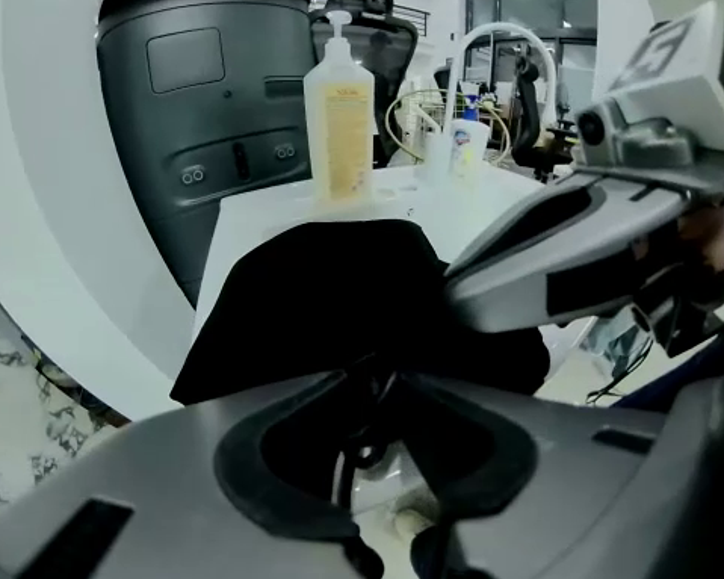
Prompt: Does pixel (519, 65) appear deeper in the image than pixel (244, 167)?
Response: Yes

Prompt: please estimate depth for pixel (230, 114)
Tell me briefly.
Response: Close to 37.5 cm.

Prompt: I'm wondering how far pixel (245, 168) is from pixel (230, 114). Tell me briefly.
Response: Looks like 13.1 cm.

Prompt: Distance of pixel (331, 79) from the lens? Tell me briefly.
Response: About 23.2 cm.

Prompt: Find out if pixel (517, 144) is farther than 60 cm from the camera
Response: Yes

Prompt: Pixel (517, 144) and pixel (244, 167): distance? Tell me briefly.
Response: My estimate is 182.4 cm.

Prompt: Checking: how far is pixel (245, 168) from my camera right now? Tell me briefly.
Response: About 46.7 cm from the camera.

